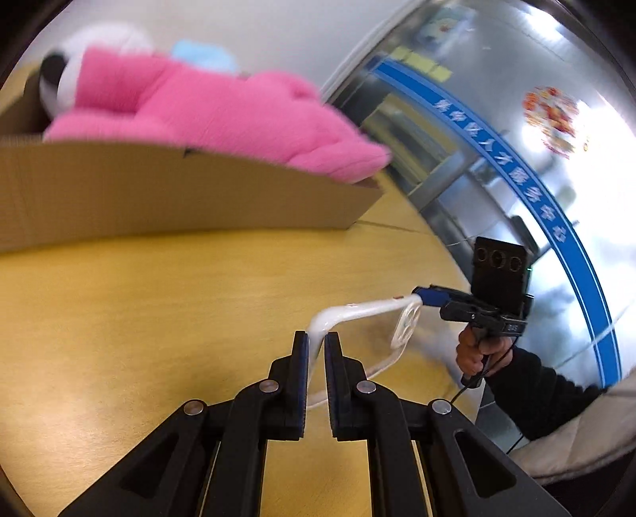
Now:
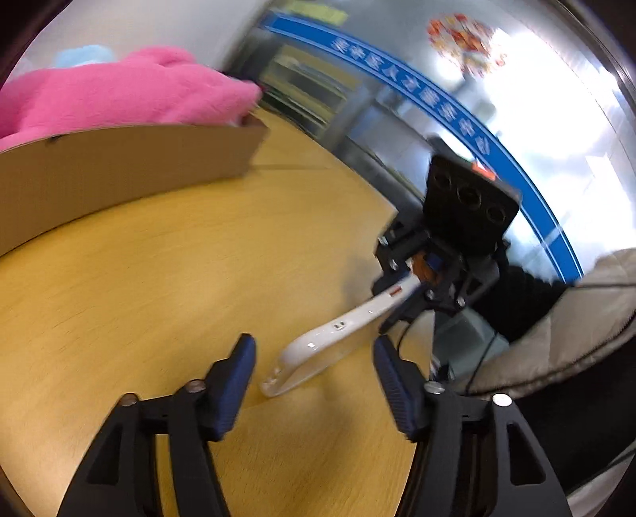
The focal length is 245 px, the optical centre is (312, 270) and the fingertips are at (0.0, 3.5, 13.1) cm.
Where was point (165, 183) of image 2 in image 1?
[281, 220]
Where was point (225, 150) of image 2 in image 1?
[341, 205]
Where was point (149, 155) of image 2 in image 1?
[278, 193]
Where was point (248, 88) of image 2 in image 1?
[378, 151]
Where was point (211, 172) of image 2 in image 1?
[323, 221]
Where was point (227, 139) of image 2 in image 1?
[347, 195]
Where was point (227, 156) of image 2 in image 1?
[341, 210]
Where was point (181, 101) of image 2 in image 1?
[316, 147]
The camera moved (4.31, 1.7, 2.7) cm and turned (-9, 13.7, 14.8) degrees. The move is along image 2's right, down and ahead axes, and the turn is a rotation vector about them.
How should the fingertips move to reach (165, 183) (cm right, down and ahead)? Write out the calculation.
Same point in image 1: (281, 220)
Lens distortion: too large to triangulate
Depth: about 22.0 cm
Right of the camera: about -16.1 cm
Down from the camera: about -9.6 cm
From the fingertips = (right, down, depth) - fingertips = (-16.1, -9.6, 22.0) - (0.0, 3.5, 13.1) = (-16.1, -13.1, 8.9) cm
Between the fingers? no
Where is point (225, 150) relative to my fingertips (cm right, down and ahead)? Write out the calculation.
Same point in image 1: (341, 205)
Lens distortion: too large to triangulate
Depth: about 25.7 cm
Right of the camera: about -10.6 cm
Down from the camera: about -14.5 cm
From the fingertips = (right, down, depth) - fingertips = (-10.6, -14.5, 25.7) - (0.0, 3.5, 13.1) = (-10.6, -18.0, 12.6) cm
Between the fingers? no
